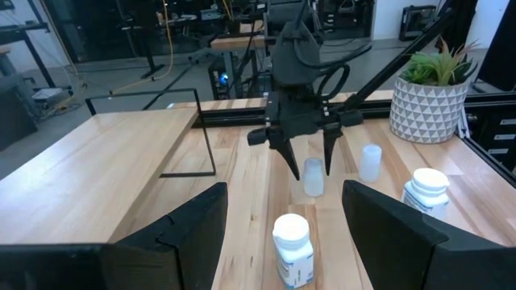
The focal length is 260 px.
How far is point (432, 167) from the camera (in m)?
0.482
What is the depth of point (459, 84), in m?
0.487
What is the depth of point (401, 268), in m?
0.068
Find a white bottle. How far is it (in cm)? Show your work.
Position in the image: (291, 232)
Edge pixels: (277, 253), (312, 247)
Span in the image = √((312 - 277)² + (253 - 247)²) = 36 px
True span ≈ 4.0 cm
Depth = focal length × true span / span in the image = 260 × 4.0 / 36 = 28.9 cm
